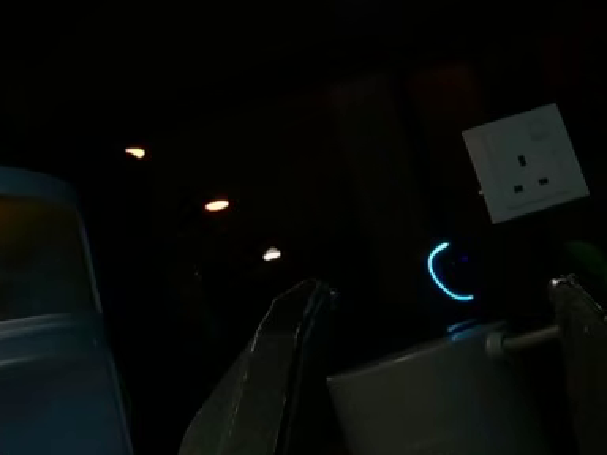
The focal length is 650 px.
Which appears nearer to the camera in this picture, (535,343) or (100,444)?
(535,343)

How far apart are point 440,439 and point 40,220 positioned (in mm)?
298

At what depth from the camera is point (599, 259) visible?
42.0 centimetres

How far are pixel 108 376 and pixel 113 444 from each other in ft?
0.151

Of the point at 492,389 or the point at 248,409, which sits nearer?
the point at 248,409

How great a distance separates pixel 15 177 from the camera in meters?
0.422

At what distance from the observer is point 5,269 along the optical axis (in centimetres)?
42.2

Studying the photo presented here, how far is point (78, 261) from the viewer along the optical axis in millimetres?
483

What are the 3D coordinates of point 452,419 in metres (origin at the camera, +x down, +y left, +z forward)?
(0.109, -0.085, 0.359)

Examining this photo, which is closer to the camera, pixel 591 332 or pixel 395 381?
pixel 591 332

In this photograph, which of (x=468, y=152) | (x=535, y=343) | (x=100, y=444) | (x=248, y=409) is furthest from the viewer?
(x=468, y=152)

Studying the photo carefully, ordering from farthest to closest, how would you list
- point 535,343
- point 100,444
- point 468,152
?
1. point 468,152
2. point 100,444
3. point 535,343

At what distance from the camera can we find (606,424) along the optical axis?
0.081 meters

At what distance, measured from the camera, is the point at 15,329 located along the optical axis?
0.382m

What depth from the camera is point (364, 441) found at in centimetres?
38.4

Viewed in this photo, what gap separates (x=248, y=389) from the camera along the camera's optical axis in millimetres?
81

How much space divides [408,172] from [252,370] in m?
0.473

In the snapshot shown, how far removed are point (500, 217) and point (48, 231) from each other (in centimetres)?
34.1

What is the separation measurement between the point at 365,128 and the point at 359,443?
0.274m

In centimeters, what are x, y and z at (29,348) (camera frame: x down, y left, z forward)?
(6.9, 15.4, 39.0)

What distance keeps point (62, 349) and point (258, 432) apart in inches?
14.95

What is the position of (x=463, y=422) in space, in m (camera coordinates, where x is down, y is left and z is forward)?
(0.110, -0.091, 0.357)

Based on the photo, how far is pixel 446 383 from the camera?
0.362 meters
